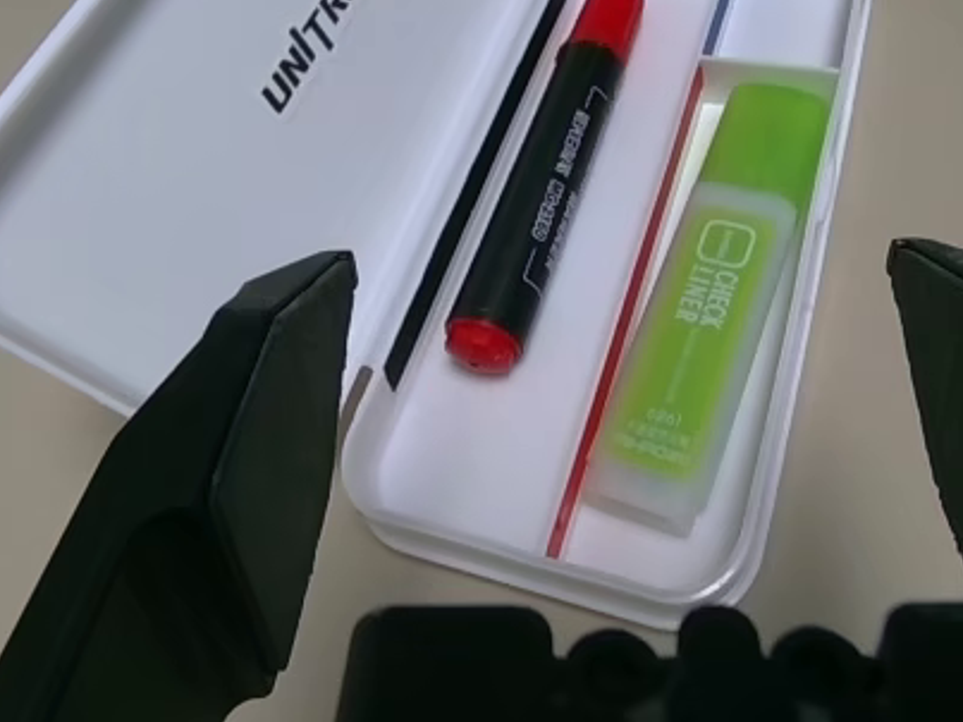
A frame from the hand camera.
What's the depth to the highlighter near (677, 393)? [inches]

7.7 inches.

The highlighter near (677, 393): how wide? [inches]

1.0 inches.

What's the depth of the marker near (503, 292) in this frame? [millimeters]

213 millimeters.

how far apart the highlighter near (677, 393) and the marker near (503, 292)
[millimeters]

46 millimeters.

